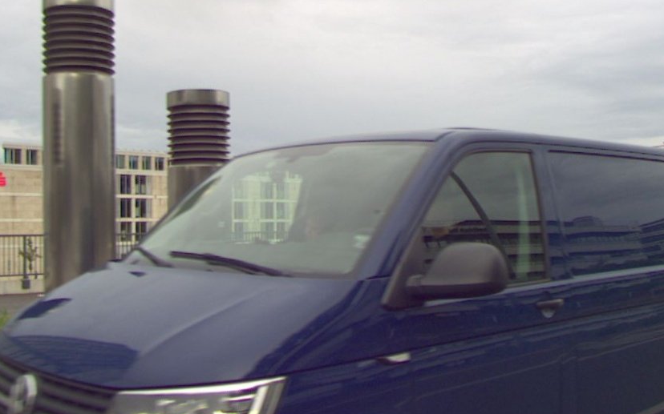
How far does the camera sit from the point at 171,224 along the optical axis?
4100 millimetres

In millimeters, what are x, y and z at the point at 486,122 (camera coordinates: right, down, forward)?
(701, -372, 3711)

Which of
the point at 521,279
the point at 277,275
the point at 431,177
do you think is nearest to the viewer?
the point at 277,275

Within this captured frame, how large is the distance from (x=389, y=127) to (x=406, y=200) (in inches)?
24.0

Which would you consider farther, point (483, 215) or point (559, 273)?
point (483, 215)

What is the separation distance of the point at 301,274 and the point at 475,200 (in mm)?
1397

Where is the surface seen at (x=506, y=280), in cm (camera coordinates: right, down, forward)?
(72, 30, 338)

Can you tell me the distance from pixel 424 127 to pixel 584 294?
1.03 metres

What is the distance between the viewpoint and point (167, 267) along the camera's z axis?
3324mm

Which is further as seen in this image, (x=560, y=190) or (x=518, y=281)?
(x=560, y=190)

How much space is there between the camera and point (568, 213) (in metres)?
3.77

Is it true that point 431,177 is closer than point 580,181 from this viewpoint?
Yes

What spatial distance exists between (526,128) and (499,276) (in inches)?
38.4

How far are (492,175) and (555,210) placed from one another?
39 cm

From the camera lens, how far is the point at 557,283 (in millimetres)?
3565

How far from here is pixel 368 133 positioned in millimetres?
3750

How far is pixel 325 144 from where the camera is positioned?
3764 millimetres

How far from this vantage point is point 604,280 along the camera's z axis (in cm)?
383

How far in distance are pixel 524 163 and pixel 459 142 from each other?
2.10 feet

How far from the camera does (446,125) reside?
3609mm

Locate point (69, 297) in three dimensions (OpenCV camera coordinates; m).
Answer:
(-1.14, 0.38, 3.37)

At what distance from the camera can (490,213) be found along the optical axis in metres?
3.94

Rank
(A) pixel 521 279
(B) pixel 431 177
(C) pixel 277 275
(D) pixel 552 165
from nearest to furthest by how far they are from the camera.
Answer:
1. (C) pixel 277 275
2. (B) pixel 431 177
3. (A) pixel 521 279
4. (D) pixel 552 165
